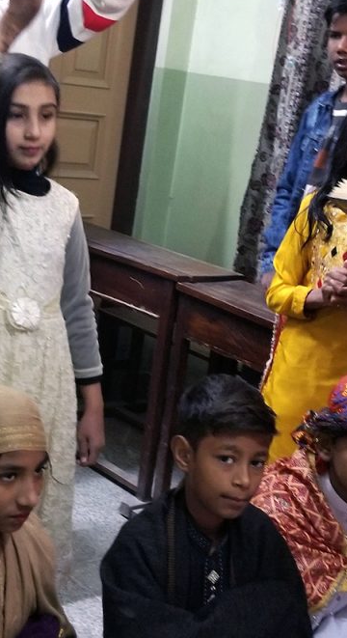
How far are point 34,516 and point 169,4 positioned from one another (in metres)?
3.32

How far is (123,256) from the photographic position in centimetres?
323

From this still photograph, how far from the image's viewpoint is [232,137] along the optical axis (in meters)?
4.37

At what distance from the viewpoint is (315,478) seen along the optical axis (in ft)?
5.89

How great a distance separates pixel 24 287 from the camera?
1947 millimetres

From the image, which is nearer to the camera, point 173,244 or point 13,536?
point 13,536

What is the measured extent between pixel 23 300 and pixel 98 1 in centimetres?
77

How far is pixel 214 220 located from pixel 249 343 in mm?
1723

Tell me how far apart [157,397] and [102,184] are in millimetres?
1716

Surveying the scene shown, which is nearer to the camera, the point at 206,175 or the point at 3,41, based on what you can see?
the point at 3,41

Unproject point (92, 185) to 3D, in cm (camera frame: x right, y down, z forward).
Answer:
(-38, -62, 456)

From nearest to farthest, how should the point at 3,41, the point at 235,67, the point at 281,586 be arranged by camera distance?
1. the point at 281,586
2. the point at 3,41
3. the point at 235,67

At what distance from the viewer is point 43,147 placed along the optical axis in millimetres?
1889

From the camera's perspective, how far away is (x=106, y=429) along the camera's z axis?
3889mm

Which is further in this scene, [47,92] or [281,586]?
[47,92]

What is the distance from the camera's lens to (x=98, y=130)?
14.8 feet

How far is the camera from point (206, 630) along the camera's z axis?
55.9 inches

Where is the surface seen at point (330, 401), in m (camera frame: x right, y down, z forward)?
(0.28, 0.15, 1.81)

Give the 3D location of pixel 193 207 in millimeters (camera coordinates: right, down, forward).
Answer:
(92, -518, 4586)

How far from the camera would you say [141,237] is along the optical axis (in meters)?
4.74

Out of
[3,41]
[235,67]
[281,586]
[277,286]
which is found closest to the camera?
[281,586]

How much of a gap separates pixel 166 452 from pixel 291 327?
0.99 meters

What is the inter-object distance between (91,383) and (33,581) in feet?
2.25
